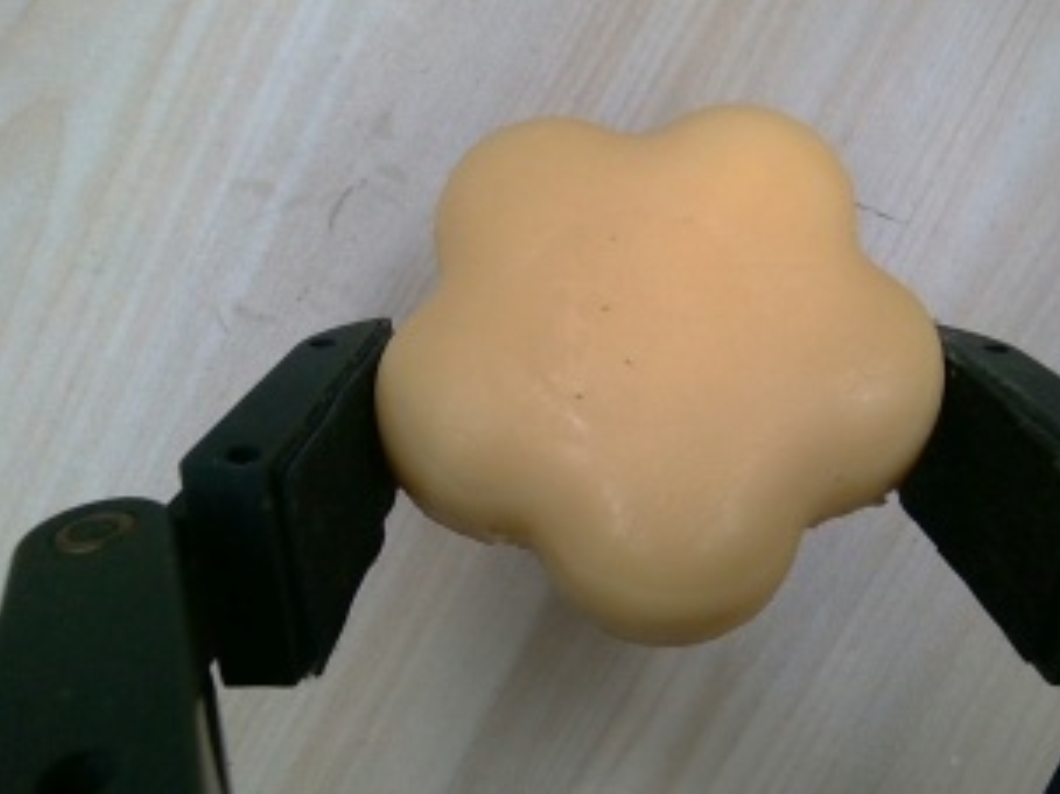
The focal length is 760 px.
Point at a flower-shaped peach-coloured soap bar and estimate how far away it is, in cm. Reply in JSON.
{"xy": [659, 386], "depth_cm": 7.6}
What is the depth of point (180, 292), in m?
0.15
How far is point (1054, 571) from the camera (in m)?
0.07
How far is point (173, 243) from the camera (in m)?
0.15
